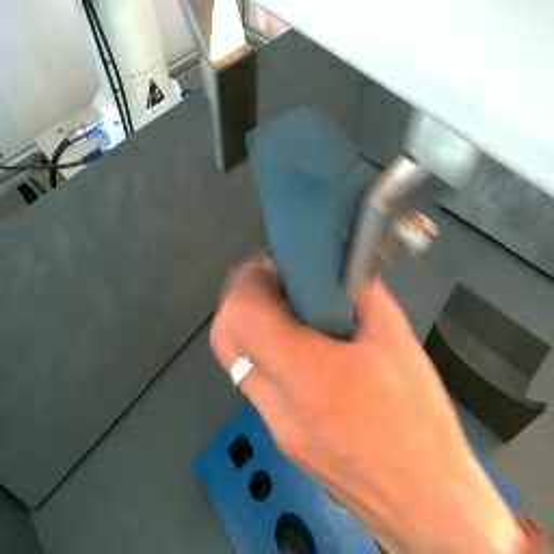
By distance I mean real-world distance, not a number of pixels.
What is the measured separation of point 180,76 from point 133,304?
60.8 centimetres

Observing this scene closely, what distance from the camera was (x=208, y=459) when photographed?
1.125ft

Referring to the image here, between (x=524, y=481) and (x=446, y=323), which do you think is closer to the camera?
(x=524, y=481)

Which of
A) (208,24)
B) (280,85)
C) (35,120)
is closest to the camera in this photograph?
(208,24)

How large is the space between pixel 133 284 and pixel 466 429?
427mm

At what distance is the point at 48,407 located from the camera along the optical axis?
1.225ft

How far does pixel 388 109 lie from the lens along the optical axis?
1.949ft

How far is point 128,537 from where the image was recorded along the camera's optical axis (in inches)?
13.95

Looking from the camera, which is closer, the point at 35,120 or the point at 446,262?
the point at 446,262

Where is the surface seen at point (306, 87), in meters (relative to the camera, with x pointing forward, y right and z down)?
(0.550, 0.058, -0.234)

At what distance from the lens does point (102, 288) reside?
1.328ft

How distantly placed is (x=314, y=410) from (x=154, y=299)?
33.4cm

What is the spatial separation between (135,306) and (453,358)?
1.265 ft

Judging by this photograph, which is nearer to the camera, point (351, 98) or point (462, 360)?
point (462, 360)

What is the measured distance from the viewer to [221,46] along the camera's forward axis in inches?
4.90

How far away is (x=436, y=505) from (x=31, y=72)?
862mm

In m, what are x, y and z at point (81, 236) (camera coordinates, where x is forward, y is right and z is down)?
(0.392, -0.221, -0.037)

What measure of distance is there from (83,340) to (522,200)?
2.004ft

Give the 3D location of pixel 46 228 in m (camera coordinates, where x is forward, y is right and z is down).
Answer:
(0.374, -0.249, -0.043)

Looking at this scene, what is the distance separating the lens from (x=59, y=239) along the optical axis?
14.98 inches

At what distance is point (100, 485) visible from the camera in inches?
14.95

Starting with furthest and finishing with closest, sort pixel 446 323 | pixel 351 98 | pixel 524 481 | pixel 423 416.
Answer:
1. pixel 351 98
2. pixel 446 323
3. pixel 524 481
4. pixel 423 416

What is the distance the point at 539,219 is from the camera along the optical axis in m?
0.48
